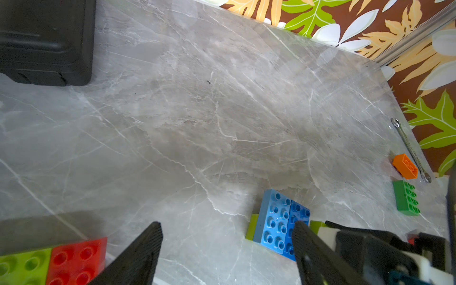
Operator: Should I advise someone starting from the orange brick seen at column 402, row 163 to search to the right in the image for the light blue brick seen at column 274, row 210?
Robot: No.
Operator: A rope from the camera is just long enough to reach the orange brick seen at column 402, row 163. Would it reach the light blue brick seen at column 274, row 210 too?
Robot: Yes.
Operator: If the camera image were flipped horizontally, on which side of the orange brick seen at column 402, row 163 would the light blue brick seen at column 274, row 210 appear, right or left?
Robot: Right.
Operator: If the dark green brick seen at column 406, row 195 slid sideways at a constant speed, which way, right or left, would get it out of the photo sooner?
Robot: Right.
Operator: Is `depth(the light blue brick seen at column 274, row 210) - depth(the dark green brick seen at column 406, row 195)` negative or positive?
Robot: Negative.
